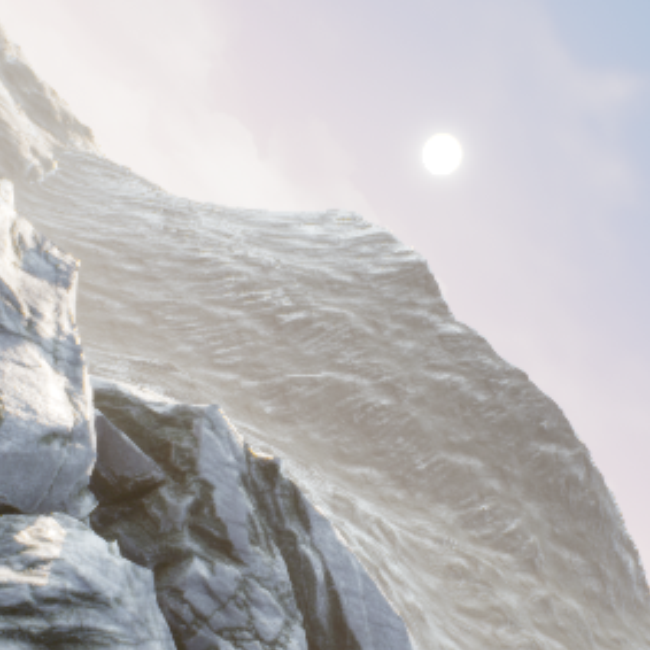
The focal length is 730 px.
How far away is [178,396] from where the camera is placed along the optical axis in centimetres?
7313

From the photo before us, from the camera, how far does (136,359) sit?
255 ft

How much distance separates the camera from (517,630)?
6671cm

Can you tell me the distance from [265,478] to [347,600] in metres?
4.74

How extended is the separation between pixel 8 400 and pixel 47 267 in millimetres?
6052

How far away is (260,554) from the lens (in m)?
20.9

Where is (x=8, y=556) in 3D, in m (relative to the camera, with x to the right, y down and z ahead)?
(-6.07, 4.52, 13.76)

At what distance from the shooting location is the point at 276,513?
23.2m

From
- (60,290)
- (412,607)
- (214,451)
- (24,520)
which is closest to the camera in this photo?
(24,520)

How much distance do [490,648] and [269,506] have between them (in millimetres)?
46990

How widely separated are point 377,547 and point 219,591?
140 feet

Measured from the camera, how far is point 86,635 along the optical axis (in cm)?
1361

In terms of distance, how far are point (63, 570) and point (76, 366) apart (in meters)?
5.72

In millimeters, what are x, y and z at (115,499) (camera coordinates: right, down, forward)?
(-6129, 5246, 21203)

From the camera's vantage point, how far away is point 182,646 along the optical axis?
1714cm

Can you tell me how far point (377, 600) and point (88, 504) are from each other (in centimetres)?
1090

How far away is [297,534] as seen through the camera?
2279cm

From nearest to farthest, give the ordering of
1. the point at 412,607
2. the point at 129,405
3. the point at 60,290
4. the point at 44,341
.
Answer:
the point at 44,341
the point at 60,290
the point at 129,405
the point at 412,607

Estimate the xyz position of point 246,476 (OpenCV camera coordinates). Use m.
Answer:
(-2.48, 4.96, 23.03)

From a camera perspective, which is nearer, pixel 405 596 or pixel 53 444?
pixel 53 444

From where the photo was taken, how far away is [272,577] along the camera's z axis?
20673mm

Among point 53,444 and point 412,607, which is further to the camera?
point 412,607
